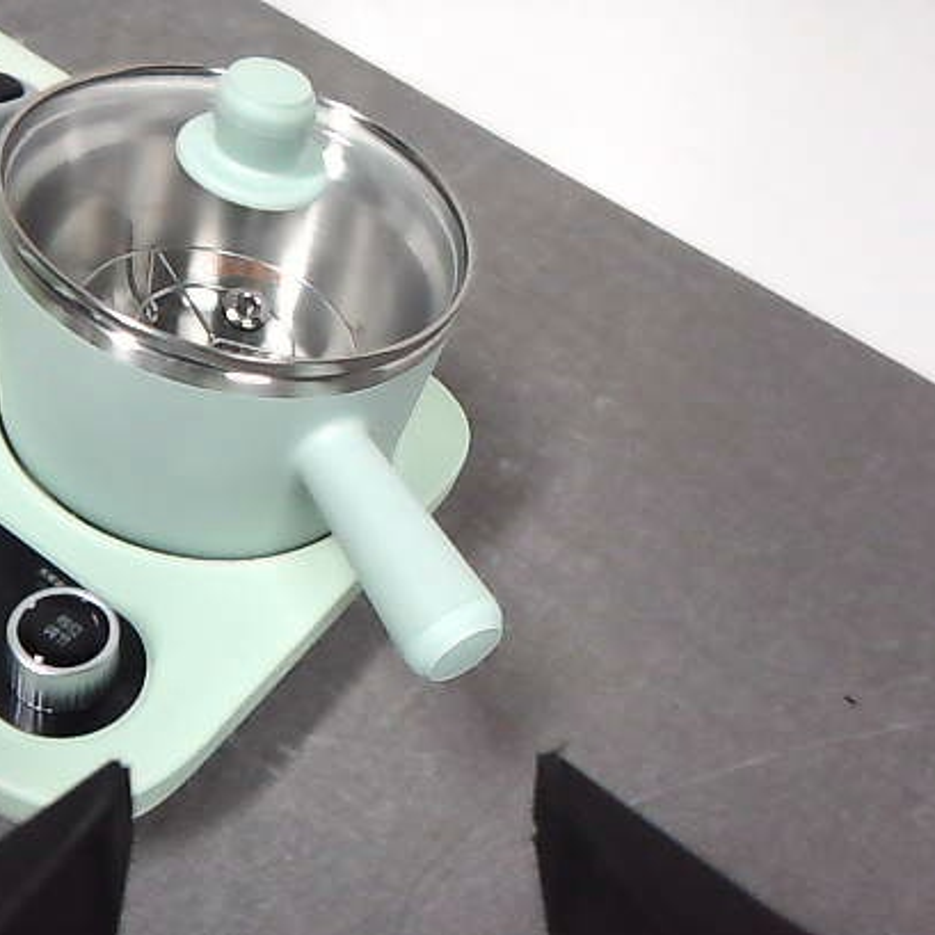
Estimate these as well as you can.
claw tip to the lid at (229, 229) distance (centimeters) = 27.1
